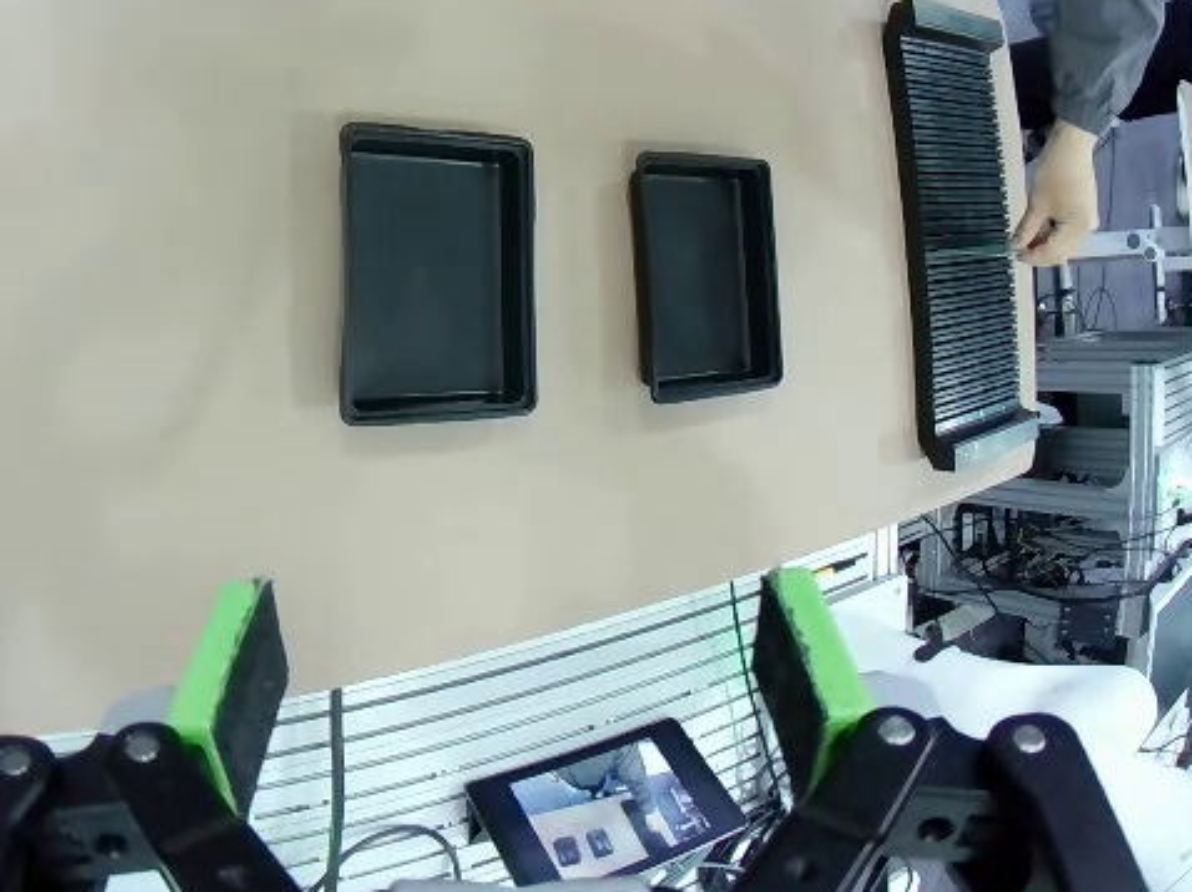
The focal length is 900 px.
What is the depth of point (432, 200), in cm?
60.6
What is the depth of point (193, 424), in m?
0.529
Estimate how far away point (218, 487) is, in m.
0.535
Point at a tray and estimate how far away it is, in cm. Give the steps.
Location: (437, 205)
Edges: (345, 275), (532, 275)
Apparent span = 532 − 345 = 187 px
True span ≈ 12.7 cm
Depth = focal length × true span / apparent span = 900 × 12.7 / 187 = 61.1 cm
